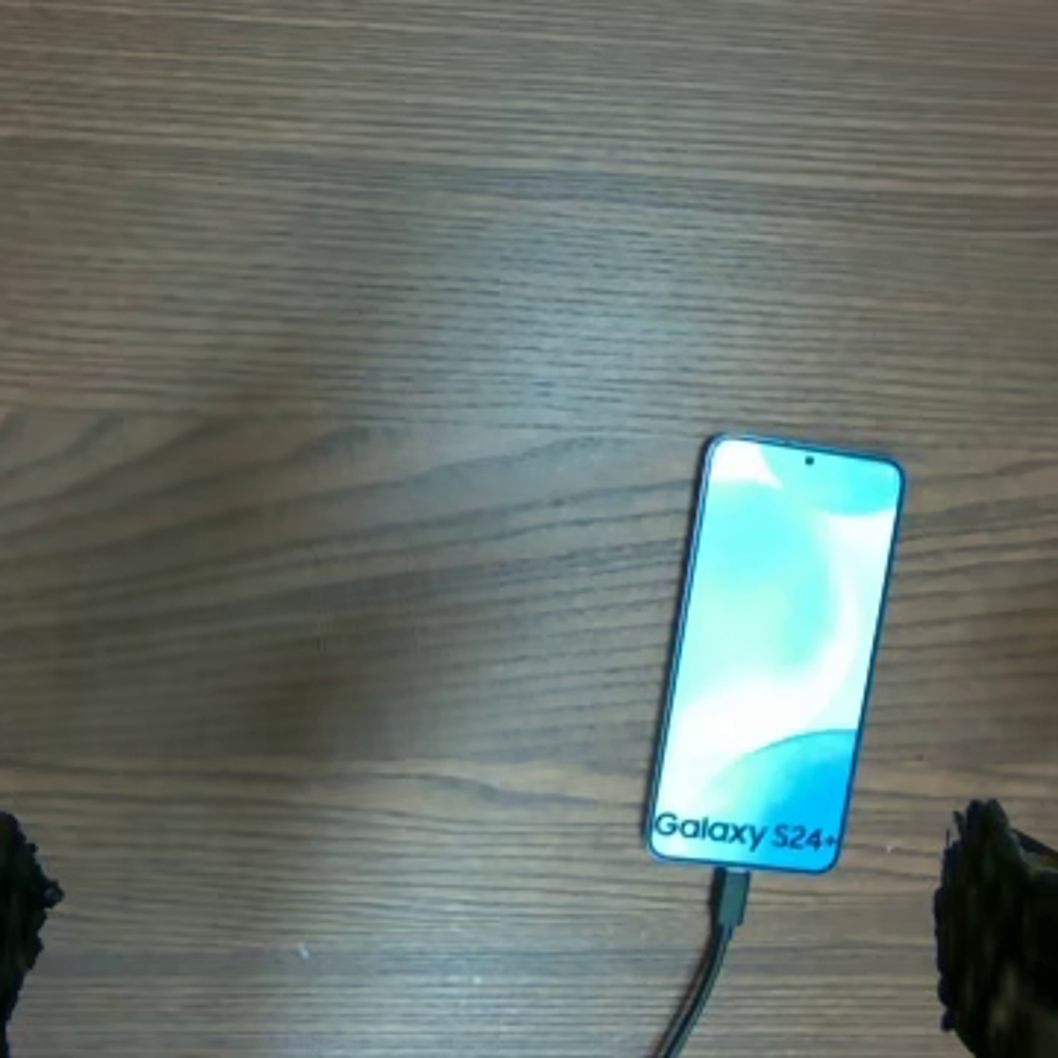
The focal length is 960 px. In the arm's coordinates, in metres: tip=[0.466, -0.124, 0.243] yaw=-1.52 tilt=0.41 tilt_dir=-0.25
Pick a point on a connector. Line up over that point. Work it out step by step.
Connector: at (727, 900)
Going straight down, the gripper lands at: (409, 578)
Offset right in the image: about 0.120 m
Offset up in the image: about -0.121 m
Image right, in the arm's axes = (cos(yaw), sin(yaw)) = (cos(-1.52), sin(-1.52)) = (0.051, -0.999)
Image up, in the arm's axes = (-sin(yaw), cos(yaw)) = (0.999, 0.051)
Move = offset right * image right + offset up * image up = 0.120 * (0.051, -0.999) + (-0.121) * (0.999, 0.051) = (-0.115, -0.126) m
Goal = tip + move = (0.466, -0.124) + (-0.115, -0.126) = (0.351, -0.250) m
Distance to move = sqrt((-0.115)^2 + (-0.126)^2) = 0.171 m
Already lined up (within 0.02 m)? 0.171 >= 0.02, so no
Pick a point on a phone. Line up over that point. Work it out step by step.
Phone: at (780, 653)
Going straight down, the gripper lands at: (409, 578)
Offset right in the image: about 0.135 m
Offset up in the image: about -0.027 m
Image right, in the arm's axes = (cos(yaw), sin(yaw)) = (cos(-1.52), sin(-1.52)) = (0.051, -0.999)
Image up, in the arm's axes = (-sin(yaw), cos(yaw)) = (0.999, 0.051)
Move = offset right * image right + offset up * image up = 0.135 * (0.051, -0.999) + (-0.027) * (0.999, 0.051) = (-0.020, -0.136) m
Goal = tip + move = (0.466, -0.124) + (-0.020, -0.136) = (0.446, -0.260) m
Distance to move = sqrt((-0.020)^2 + (-0.136)^2) = 0.137 m
Already lined up (within 0.02 m)? 0.137 >= 0.02, so no
